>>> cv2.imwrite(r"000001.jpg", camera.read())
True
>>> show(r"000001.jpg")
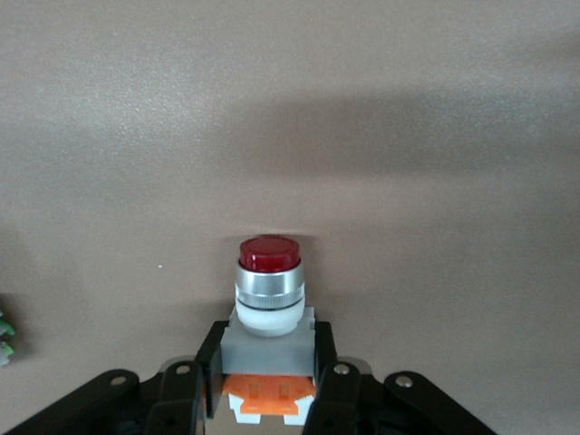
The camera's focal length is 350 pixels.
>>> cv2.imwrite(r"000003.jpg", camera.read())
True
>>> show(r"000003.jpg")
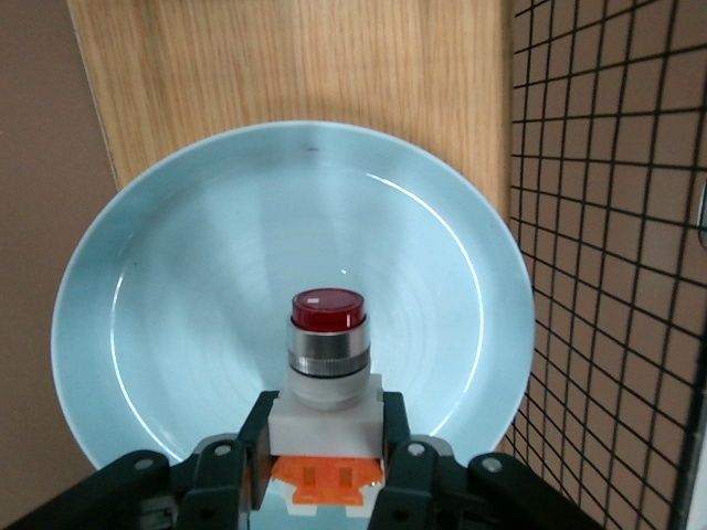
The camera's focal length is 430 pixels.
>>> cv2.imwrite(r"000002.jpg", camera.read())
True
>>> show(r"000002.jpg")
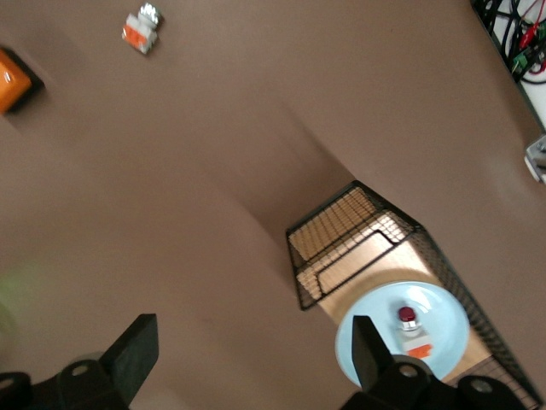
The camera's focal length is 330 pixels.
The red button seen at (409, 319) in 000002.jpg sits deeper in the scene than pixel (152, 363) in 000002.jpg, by 306mm.
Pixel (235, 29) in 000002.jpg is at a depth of 508mm.
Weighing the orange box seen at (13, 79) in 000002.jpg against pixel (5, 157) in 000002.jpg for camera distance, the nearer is the orange box seen at (13, 79) in 000002.jpg.
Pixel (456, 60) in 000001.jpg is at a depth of 131mm.
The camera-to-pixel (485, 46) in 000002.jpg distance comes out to 523mm.
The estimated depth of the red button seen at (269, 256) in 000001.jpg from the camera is 131mm.
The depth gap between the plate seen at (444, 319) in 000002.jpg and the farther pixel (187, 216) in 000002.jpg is 117mm.
